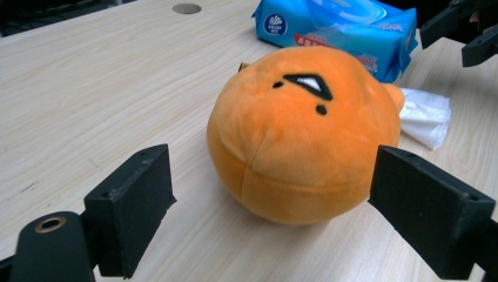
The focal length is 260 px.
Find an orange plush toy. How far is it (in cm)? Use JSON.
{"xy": [302, 132], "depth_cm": 12.2}
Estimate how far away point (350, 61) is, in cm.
15.5
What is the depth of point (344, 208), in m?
0.141
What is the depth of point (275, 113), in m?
0.125
